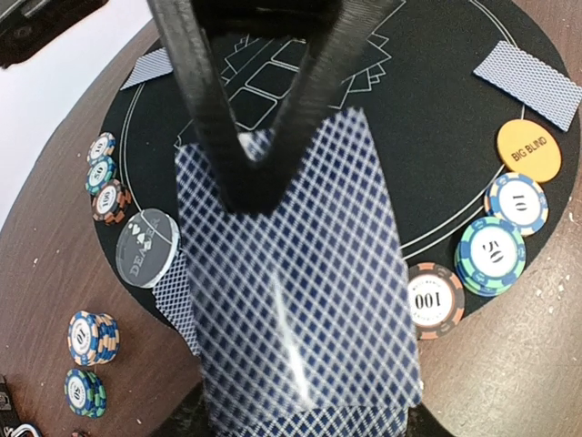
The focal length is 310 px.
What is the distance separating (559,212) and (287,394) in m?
0.19

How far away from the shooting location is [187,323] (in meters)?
0.18

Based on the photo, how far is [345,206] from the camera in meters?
0.08

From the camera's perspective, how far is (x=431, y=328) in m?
0.14

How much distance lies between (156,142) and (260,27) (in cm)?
20.9

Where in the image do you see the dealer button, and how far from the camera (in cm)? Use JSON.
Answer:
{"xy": [147, 248], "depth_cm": 20.7}

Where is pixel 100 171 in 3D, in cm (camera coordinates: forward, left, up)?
(25.3, 19.4, 5.5)

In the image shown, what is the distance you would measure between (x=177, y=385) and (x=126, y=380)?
0.05 meters

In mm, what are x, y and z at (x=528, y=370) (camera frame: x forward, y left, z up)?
(124, -128, -79)

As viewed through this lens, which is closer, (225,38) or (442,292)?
(442,292)

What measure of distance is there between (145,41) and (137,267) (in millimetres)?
356

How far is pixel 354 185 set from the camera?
8.0 cm

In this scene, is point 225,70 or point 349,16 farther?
point 225,70

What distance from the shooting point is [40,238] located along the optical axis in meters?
0.28

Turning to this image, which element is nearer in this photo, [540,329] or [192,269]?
[192,269]

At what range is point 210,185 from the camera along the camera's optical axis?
0.09m

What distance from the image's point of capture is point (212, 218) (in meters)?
0.08

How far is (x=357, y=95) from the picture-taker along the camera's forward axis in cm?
21.1
